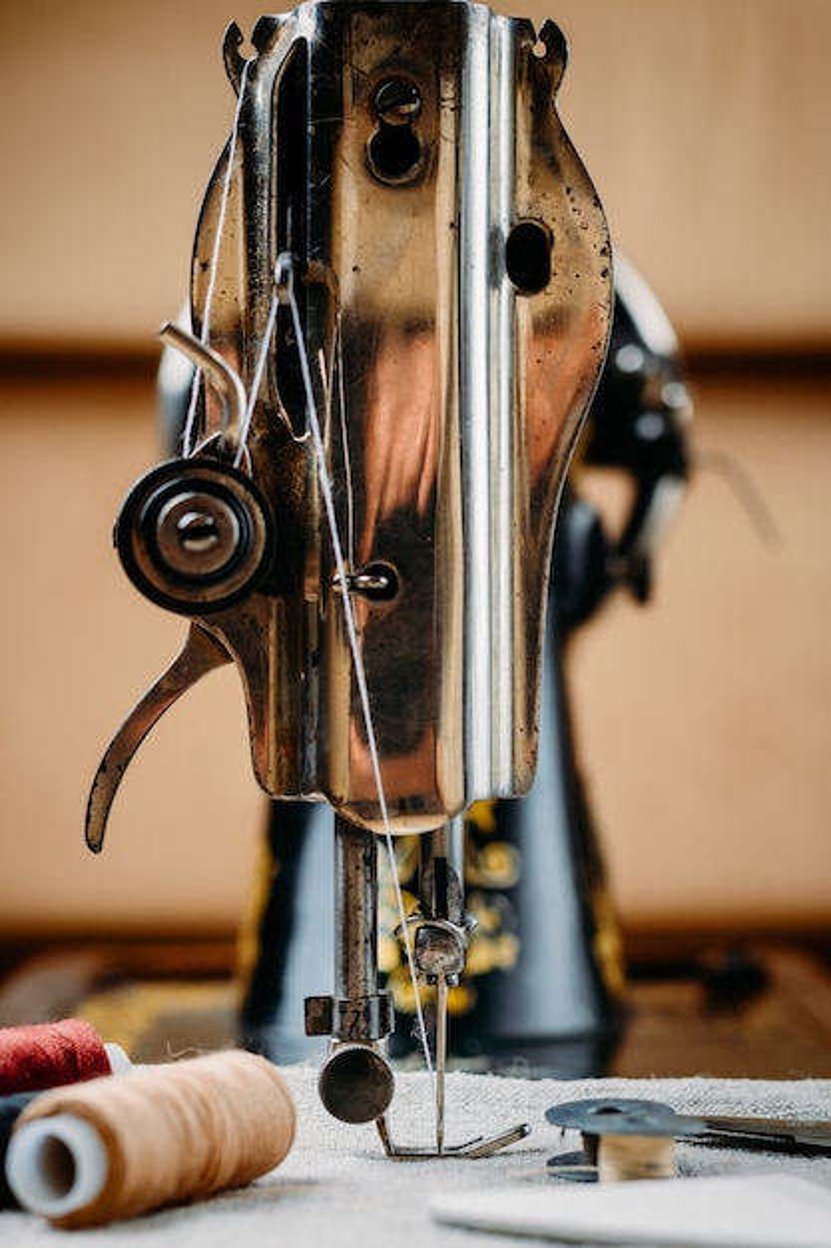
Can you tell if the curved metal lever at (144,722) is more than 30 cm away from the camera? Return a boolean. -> true
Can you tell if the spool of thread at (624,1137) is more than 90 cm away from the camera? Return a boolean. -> false
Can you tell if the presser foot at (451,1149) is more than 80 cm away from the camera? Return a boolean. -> false
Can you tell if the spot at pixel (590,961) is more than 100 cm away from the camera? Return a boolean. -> false
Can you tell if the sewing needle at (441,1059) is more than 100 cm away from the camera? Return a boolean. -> false
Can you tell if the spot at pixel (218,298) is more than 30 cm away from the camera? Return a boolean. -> true
